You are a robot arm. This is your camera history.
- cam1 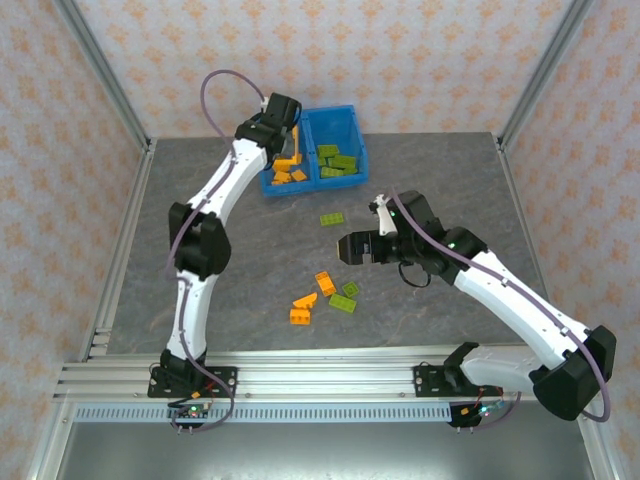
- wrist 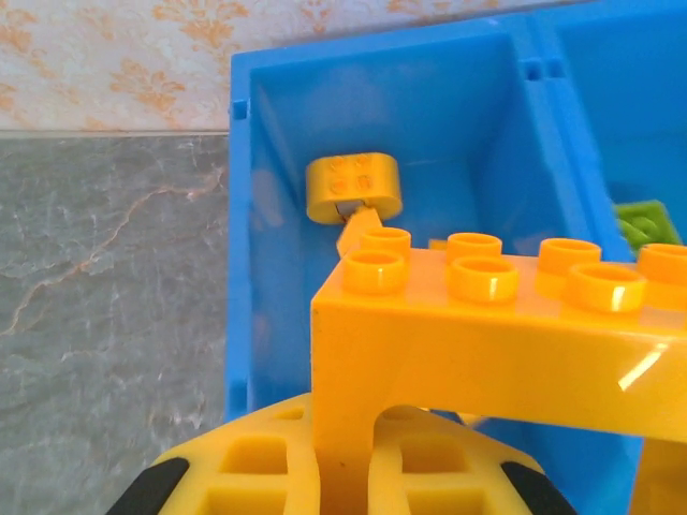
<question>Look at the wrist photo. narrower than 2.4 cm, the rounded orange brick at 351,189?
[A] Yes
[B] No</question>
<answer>[B]</answer>
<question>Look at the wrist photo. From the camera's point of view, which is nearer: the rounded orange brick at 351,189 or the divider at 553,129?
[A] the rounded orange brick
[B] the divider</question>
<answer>[B]</answer>
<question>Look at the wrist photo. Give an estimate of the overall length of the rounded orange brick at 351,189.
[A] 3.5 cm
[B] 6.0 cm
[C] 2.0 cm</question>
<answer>[B]</answer>
